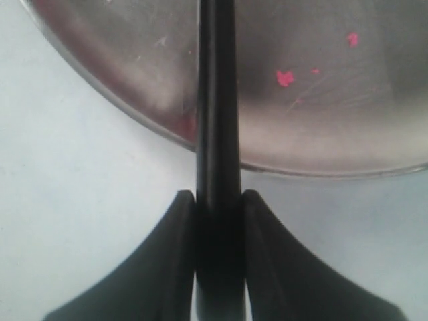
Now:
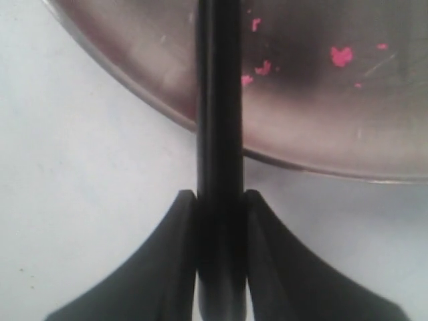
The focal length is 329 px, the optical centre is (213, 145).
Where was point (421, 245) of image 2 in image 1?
[339, 248]
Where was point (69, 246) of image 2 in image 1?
[19, 257]
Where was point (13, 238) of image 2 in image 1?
out of view
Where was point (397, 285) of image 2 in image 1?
hidden
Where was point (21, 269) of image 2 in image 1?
out of view
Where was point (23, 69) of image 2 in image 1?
out of view
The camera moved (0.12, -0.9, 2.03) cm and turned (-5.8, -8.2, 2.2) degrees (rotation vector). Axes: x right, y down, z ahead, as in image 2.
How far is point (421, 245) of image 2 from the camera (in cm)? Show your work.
Match in image 1: (339, 248)
Lens distortion: small
Without the rotation = (339, 248) rotated by (5.8, 8.2, -2.2) degrees = (396, 212)
Parallax in y = 212 - 245 = -33 px
Pixels from centre = 212 - 145 = 67 px
Depth = (focal length * move down - pixels from centre * move ahead) / parallax = (329 * (-0.9) - 67 * 2.03) / (-33) = (-296.1 - 136.01) / (-33) = -432.11 / (-33) = 13.1 cm
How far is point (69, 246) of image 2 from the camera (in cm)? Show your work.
Match in image 1: (19, 257)
Lens distortion: small
Without the rotation = (19, 257) rotated by (5.8, 8.2, -2.2) degrees = (86, 221)
Parallax in y = 221 - 246 = -25 px
Pixels from centre = 221 - 145 = 76 px
Depth = (focal length * move down - pixels from centre * move ahead) / parallax = (329 * (-0.9) - 76 * 2.03) / (-25) = (-296.1 - 154.28) / (-25) = -450.38 / (-25) = 18.0 cm
